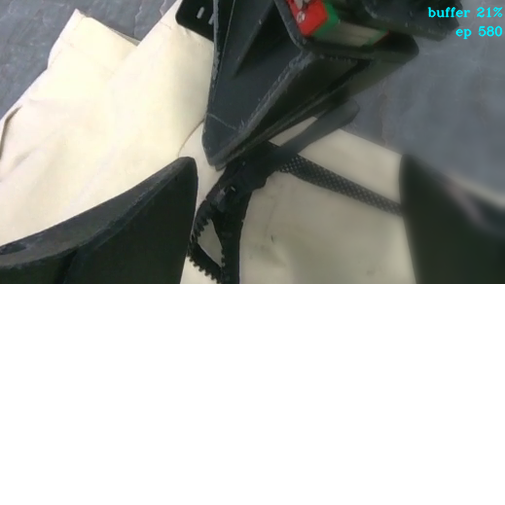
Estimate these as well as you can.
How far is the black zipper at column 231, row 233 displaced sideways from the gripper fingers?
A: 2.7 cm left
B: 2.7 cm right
A: 2.7 cm left
